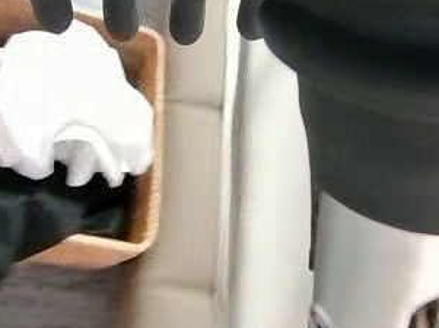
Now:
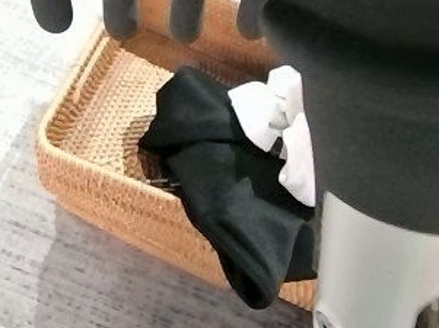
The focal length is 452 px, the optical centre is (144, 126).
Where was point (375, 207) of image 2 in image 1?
on the gripper
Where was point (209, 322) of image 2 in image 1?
[10, 305]
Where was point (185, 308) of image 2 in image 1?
out of view
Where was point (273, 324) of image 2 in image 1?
[77, 284]
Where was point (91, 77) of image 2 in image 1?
out of view
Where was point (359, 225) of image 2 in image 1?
on the gripper
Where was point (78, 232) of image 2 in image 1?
out of view
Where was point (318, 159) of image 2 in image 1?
on the gripper
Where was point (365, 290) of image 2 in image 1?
on the gripper
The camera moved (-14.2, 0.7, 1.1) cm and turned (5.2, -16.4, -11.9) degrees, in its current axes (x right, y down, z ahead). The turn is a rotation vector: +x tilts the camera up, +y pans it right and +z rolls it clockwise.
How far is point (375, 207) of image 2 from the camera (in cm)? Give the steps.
Same point in image 1: it moves with the camera, so can't triangulate
Depth ≈ 6.5 cm
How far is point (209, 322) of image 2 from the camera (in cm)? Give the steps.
Same point in image 1: (10, 305)
Lens distortion: small
Without the rotation = (10, 305) rotated by (-5.2, 16.4, 11.9) degrees = (103, 325)
Parallax in x = 103 − 209 = -106 px
Pixels from centre = 103 − 144 = -41 px
Depth = (focal length × move right − pixels from centre × move ahead) ÷ parallax = (452 × (-14.2) − (-41) × 1.1) ÷ (-106) = (-6418.4 − (-45.1)) ÷ (-106) = -6373.3 ÷ (-106) = 60.1 cm
